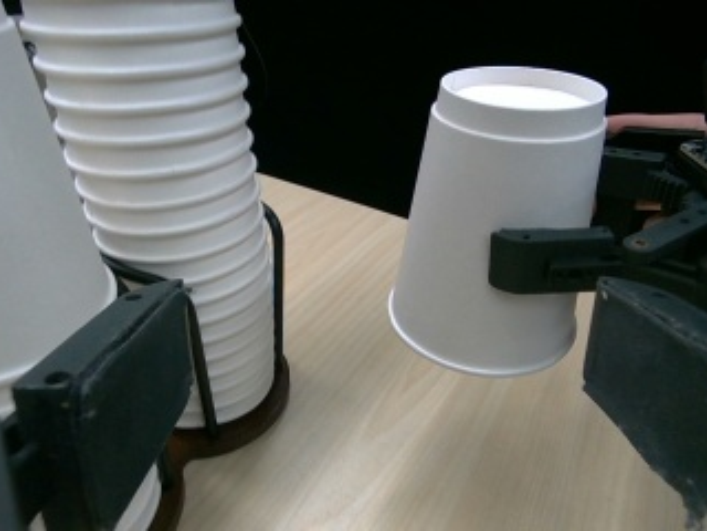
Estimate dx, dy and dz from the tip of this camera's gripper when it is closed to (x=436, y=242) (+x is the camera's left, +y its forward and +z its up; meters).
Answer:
(-0.024, 0.080, 0.016)

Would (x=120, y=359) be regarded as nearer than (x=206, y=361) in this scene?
Yes

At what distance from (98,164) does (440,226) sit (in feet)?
0.47

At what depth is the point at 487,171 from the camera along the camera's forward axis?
0.559ft

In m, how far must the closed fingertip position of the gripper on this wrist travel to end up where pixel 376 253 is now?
0.37

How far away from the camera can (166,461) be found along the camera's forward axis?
25.7 cm

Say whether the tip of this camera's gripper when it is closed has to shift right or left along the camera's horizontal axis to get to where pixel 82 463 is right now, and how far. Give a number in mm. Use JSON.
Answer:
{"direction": "left", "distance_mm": 45}

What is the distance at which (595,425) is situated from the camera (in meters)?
0.32

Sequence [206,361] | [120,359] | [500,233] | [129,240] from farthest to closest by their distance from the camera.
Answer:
1. [206,361]
2. [129,240]
3. [500,233]
4. [120,359]

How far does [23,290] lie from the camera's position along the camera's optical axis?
0.471 ft

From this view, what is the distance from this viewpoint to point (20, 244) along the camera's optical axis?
0.459 ft

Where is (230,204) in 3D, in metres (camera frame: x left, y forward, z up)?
(0.058, 0.226, 0.029)

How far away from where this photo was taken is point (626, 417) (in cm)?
8.5

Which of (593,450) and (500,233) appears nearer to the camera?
(500,233)

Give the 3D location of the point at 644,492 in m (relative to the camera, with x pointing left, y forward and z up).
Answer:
(-0.170, 0.280, -0.133)

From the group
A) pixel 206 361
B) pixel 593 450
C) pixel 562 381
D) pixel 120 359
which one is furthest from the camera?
pixel 562 381

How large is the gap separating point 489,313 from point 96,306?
0.15 meters

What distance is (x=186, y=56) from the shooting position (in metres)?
0.19

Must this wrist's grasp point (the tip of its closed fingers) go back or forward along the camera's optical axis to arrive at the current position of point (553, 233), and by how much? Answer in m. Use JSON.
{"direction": "forward", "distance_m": 0.057}

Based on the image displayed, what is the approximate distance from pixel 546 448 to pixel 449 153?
0.22 m

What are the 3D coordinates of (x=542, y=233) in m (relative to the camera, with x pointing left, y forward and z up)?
(-0.067, 0.170, 0.011)

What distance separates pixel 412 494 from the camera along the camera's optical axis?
0.891ft

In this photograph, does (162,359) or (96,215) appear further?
(96,215)

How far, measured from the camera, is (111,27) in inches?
6.79

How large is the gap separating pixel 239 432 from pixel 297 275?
7.17 inches

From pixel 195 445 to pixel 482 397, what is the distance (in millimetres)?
191

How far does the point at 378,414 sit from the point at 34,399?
27.5 cm
